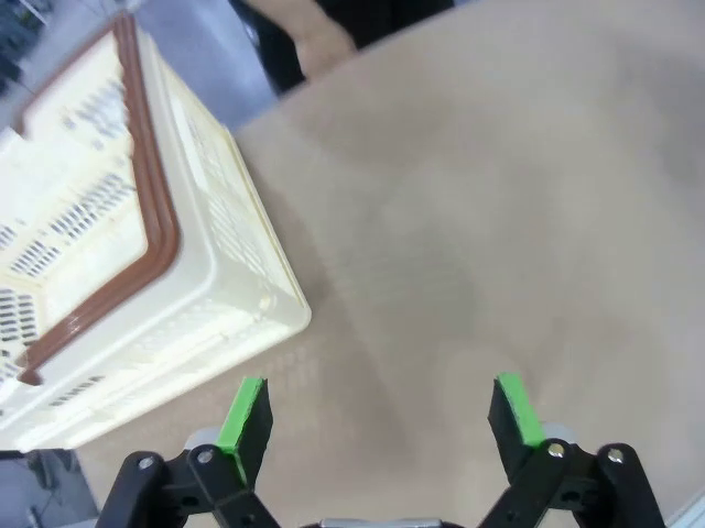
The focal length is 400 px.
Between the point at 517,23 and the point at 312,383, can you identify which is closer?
the point at 312,383

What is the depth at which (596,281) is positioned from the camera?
31.1 centimetres

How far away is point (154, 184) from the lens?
182mm

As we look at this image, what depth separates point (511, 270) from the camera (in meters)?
0.33

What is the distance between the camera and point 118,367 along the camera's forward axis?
9.94 inches

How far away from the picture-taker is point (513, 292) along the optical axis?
0.33m

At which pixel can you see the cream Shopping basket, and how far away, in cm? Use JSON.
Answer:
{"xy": [237, 276], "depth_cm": 23.5}

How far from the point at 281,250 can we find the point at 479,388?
223 mm

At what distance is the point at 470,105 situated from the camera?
381mm

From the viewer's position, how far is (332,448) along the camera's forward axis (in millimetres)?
328

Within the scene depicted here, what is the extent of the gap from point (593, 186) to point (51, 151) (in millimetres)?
537

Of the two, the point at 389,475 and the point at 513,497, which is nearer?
the point at 513,497

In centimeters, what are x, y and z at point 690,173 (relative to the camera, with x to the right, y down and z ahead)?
(36.3, -10.5, 30.7)

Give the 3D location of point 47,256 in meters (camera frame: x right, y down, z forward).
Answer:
(-0.409, -0.019, 0.429)

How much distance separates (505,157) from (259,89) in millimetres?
1556

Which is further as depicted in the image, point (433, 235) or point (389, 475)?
point (433, 235)

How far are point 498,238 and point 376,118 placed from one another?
0.18 m

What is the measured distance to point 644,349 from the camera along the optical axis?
28.5 centimetres
